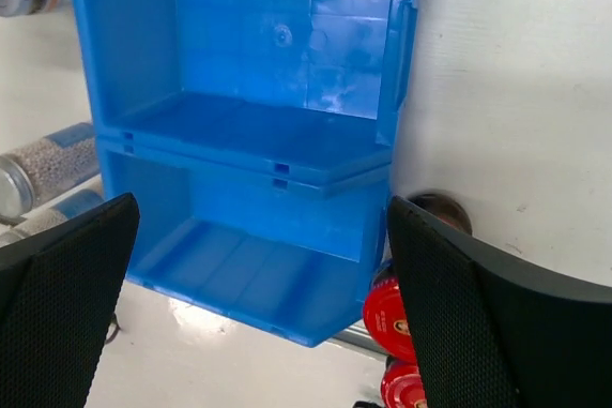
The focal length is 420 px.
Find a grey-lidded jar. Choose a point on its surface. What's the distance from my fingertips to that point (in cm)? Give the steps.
Where the fingertips would meet: pixel (261, 204), depth ≈ 14.9 cm
Grey-lidded jar: pixel (18, 180), depth ≈ 36.9 cm
Ahead = object depth − fingertip depth = 36.9 − 14.9 = 22.0 cm
Right of the fingertips ≈ -22.5 cm
Down from the fingertips ≈ 0.4 cm
Distance = √(ahead² + right² + down²) = √(22.0² + (-22.5)² + 0.4²) = 31.5 cm
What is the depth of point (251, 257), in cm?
43.5
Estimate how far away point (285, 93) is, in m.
0.388
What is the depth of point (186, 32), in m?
0.406
